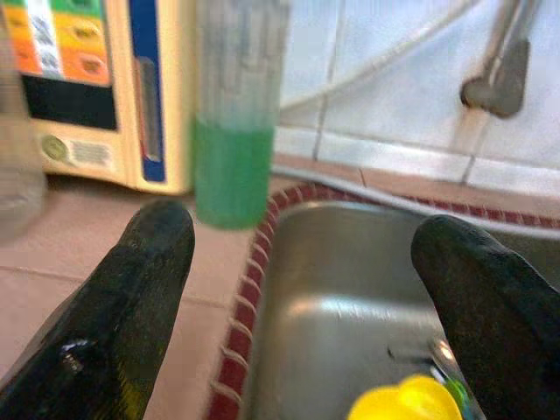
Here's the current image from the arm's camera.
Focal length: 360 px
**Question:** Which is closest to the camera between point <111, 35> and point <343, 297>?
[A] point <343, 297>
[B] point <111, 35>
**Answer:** B

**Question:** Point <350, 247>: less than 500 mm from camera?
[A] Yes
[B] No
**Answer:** A

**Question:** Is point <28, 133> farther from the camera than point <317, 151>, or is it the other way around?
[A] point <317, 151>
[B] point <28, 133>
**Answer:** A

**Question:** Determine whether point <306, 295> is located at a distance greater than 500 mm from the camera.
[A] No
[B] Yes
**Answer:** A

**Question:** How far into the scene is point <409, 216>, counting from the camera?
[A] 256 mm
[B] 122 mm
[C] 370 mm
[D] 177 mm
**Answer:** C

